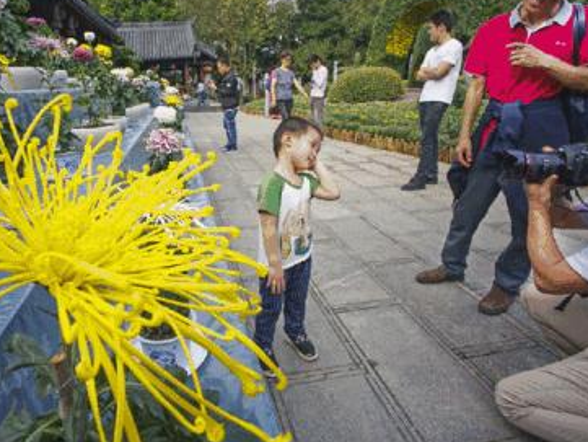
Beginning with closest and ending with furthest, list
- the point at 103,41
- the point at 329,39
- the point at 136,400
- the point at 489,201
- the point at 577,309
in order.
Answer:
the point at 136,400 < the point at 577,309 < the point at 489,201 < the point at 103,41 < the point at 329,39

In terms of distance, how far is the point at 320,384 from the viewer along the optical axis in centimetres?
222

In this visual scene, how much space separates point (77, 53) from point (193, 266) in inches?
215

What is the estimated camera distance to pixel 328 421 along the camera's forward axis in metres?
1.99

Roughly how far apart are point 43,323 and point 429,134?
5.18m

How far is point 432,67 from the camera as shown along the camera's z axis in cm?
503

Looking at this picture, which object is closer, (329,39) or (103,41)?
(103,41)

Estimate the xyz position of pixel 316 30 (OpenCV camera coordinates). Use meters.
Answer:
(1.87, -18.77, 39.69)

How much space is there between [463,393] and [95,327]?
2097 mm

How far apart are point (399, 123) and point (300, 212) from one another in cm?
808

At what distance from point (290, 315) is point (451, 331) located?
105 centimetres

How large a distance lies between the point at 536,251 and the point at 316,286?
1573mm

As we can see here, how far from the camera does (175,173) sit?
78cm

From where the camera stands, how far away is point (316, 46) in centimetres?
3922

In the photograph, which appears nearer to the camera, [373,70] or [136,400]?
[136,400]

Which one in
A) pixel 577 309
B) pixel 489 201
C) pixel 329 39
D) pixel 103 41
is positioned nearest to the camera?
pixel 577 309

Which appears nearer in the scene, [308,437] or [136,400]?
[136,400]

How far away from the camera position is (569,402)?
1.94 metres

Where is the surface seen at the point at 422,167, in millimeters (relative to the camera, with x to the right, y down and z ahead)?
(1669, -764, 5895)

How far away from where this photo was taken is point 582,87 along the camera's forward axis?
244 cm

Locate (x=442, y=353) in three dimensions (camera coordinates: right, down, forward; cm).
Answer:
(79, 72, 252)

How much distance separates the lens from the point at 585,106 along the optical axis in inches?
99.6

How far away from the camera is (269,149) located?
8872 mm
